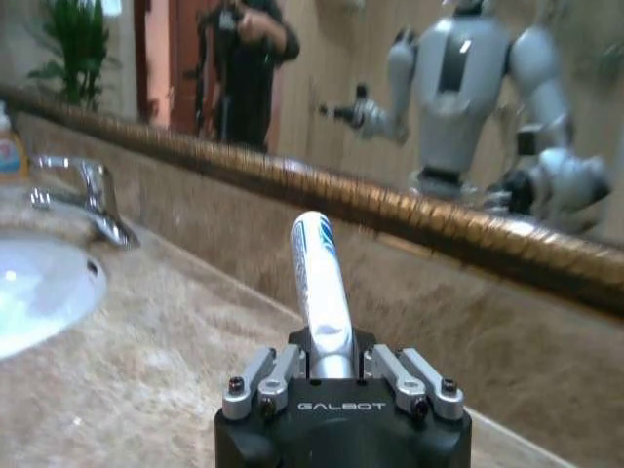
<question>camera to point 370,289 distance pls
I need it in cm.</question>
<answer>43.1 centimetres.</answer>
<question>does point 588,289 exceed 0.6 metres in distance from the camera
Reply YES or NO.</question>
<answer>NO.</answer>
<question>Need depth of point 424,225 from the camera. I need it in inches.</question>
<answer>14.6 inches.</answer>
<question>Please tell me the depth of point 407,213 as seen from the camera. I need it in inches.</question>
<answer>14.8 inches.</answer>
